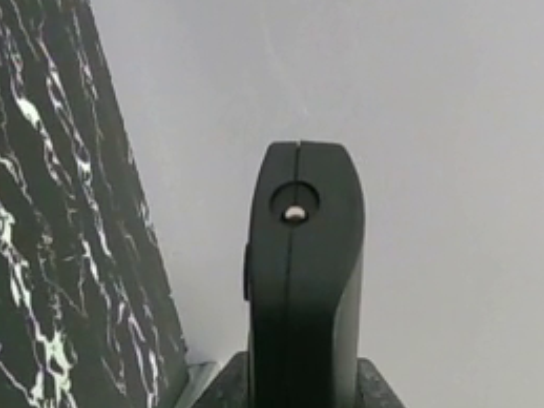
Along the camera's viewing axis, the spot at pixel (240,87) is 75.6 cm out.
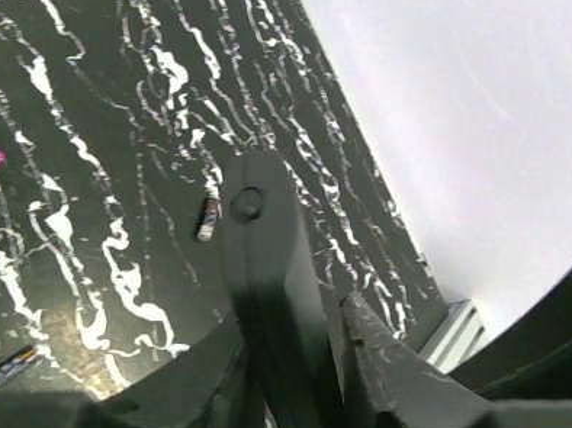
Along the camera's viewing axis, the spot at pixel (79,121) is 41.9 cm out.
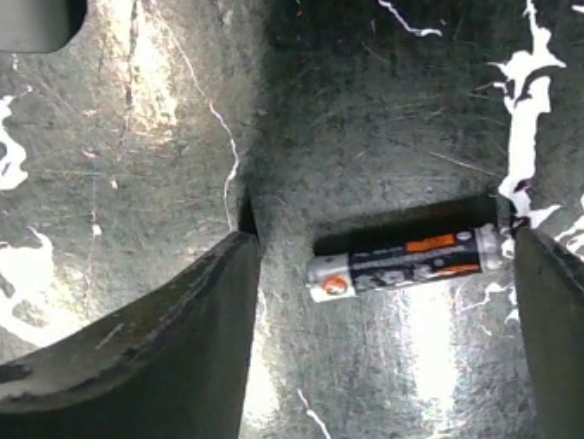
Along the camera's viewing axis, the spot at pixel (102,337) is 9.5 cm out.
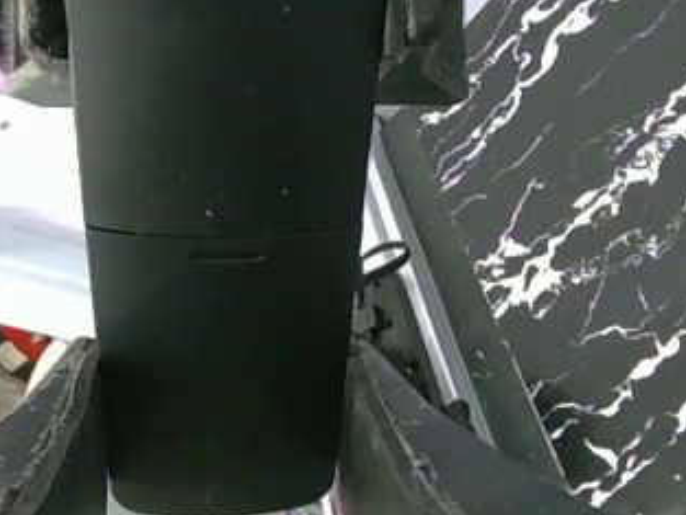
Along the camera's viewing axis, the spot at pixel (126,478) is 11.3 cm out.
